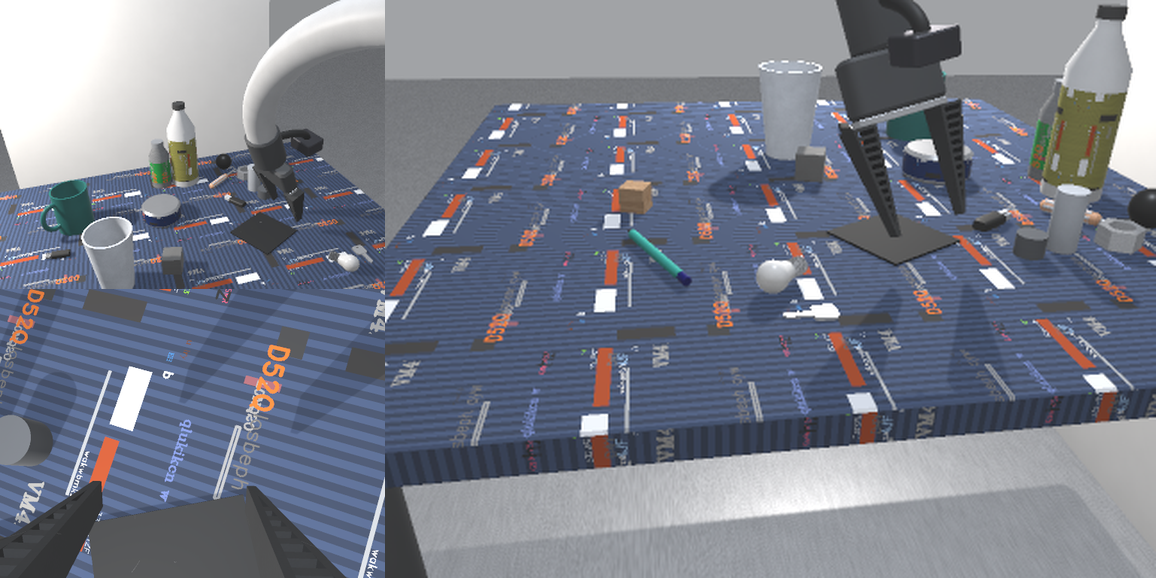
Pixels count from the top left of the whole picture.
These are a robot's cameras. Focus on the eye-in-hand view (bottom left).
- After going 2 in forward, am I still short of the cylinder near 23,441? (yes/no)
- no
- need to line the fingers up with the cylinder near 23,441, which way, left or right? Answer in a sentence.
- From the hand's current position, the cylinder near 23,441 is to the left.
